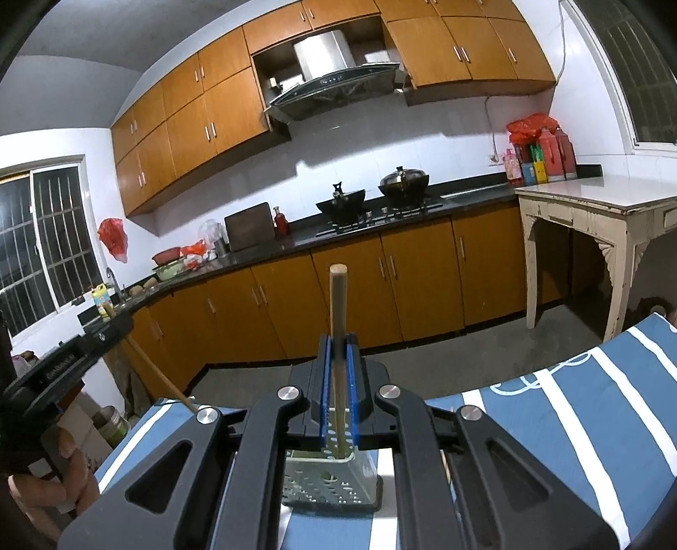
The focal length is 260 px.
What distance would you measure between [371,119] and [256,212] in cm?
111.4

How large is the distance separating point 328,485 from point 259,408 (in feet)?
0.694

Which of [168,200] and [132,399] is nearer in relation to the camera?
[132,399]

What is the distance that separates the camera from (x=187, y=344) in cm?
171.5

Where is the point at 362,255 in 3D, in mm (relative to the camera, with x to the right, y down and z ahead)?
(127, -104, 1366)

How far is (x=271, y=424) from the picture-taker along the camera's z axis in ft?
0.206

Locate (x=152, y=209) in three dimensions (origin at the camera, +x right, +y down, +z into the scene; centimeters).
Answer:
(-181.2, -64.2, 203.7)

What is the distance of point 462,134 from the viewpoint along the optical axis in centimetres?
154.1

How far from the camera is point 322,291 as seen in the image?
1469mm

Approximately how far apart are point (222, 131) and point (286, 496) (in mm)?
1867

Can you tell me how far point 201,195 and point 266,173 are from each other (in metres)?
0.672

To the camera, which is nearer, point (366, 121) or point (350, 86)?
point (350, 86)

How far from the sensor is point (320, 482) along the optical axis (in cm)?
19.5

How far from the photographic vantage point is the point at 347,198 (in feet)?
4.748

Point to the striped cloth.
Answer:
[573, 424]

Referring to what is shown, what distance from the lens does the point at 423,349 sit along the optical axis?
4.796ft

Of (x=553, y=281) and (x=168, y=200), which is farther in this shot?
(x=168, y=200)

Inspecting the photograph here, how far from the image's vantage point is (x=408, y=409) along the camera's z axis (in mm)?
69
